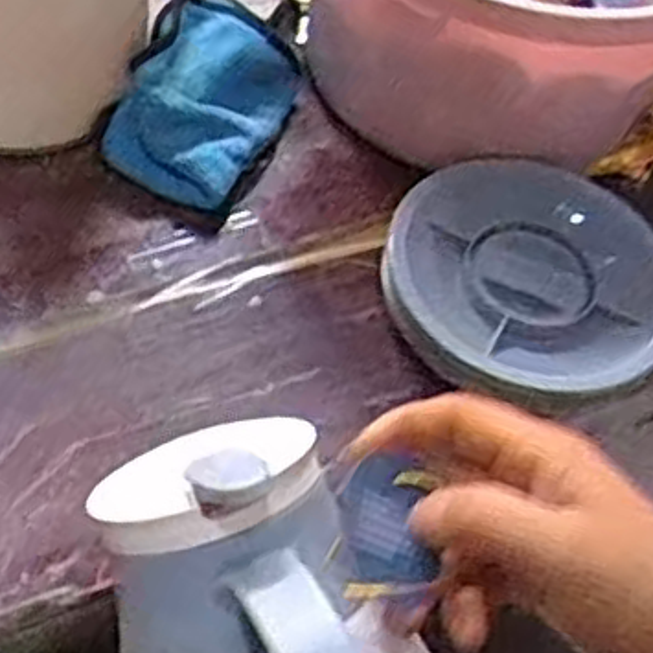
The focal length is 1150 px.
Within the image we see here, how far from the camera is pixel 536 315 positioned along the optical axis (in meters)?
0.564

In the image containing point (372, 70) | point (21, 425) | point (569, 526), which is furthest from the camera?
point (372, 70)

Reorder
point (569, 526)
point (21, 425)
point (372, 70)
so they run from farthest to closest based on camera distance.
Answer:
point (372, 70) > point (21, 425) > point (569, 526)

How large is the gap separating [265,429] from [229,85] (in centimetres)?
23.7

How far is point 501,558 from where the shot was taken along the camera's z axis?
1.345 ft

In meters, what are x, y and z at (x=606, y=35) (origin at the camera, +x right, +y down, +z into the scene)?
(0.128, -0.134, 0.532)

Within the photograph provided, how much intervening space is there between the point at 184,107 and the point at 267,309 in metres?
0.119

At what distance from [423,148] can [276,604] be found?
0.321 meters

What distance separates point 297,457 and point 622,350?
20.2 centimetres

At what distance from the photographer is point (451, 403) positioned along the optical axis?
0.425 metres

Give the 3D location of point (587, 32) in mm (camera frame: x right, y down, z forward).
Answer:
(119, -134, 527)

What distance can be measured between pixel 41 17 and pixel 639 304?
0.324m

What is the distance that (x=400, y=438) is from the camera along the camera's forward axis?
0.424 meters

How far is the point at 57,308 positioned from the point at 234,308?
8.6 cm

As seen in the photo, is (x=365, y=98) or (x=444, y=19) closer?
(x=444, y=19)

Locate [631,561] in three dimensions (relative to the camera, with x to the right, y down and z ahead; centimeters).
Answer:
(10.0, 7.7, 40.1)

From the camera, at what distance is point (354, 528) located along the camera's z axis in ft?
1.372

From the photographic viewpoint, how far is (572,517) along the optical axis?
401 millimetres

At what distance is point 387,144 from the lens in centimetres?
62.9

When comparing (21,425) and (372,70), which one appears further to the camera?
(372,70)

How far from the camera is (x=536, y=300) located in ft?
1.869

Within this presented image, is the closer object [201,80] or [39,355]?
[39,355]

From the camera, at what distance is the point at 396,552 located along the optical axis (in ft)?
1.356
